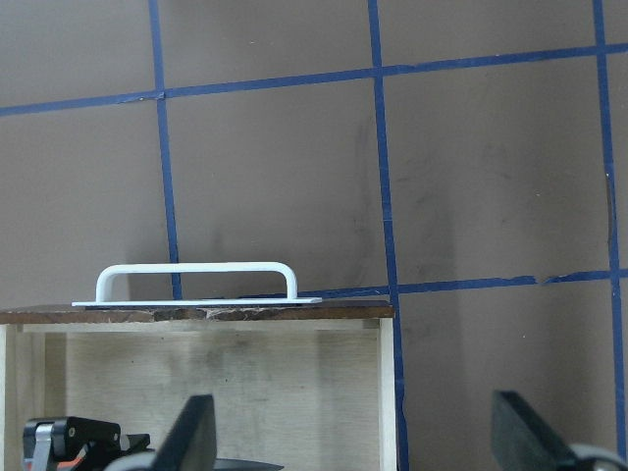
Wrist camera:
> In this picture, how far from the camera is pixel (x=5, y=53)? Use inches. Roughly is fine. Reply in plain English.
I'd say 21 inches.
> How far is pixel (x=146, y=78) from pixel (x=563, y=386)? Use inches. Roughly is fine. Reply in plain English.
Straight line: 23 inches.
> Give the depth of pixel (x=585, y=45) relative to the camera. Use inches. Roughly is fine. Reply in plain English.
19 inches.
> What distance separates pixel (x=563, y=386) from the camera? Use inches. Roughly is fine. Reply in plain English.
Pixel (x=563, y=386) sits about 20 inches away.
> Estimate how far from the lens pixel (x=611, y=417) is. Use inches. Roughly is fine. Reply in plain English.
Its depth is about 20 inches.
